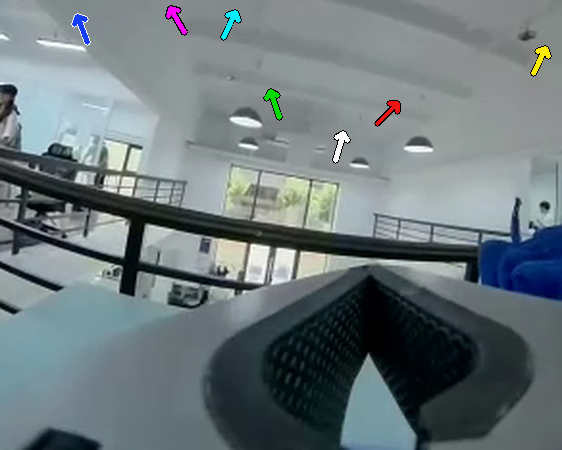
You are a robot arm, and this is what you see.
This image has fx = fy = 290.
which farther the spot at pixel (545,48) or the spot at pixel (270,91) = the spot at pixel (270,91)
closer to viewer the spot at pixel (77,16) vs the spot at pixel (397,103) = the spot at pixel (77,16)
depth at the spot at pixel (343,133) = 6.6 m
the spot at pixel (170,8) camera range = 3.5 m
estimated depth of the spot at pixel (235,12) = 3.5 m
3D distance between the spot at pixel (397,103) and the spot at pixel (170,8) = 4.8 m
